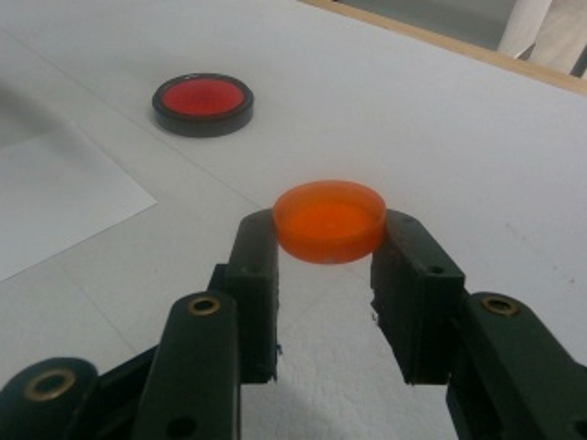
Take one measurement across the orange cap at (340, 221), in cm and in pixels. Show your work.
Physical size: about 2.7 cm
Edge pixels: (274, 221), (386, 221)
Size in the image = 386 - 274 = 112 px
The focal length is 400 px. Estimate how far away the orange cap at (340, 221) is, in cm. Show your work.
Depth = focal length * physical size / size in the image = 400 * 2.7 / 112 = 9.6 cm
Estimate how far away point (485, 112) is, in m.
0.304
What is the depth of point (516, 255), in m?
0.199
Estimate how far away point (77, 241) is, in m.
0.191
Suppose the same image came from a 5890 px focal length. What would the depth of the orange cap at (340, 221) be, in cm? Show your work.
Depth = focal length * physical size / size in the image = 5890 * 2.7 / 112 = 142.0 cm
